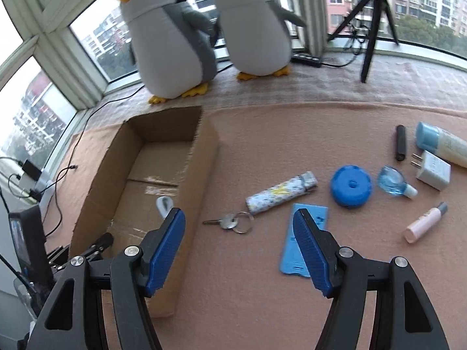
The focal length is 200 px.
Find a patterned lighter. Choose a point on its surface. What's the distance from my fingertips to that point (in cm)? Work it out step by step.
Where the fingertips would meet: pixel (240, 214), depth: about 12.9 cm
Patterned lighter: pixel (298, 186), depth: about 22.0 cm
Ahead = object depth - fingertip depth = 22.0 - 12.9 = 9.1 cm
Right of the fingertips: about 6.6 cm
Down from the fingertips: about -0.6 cm
Straight-line distance = sqrt(ahead^2 + right^2 + down^2) = sqrt(9.1^2 + 6.6^2 + (-0.6)^2) = 11.3 cm
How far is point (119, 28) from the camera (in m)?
0.412
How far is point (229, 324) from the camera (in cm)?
16.1
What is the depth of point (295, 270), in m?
0.177
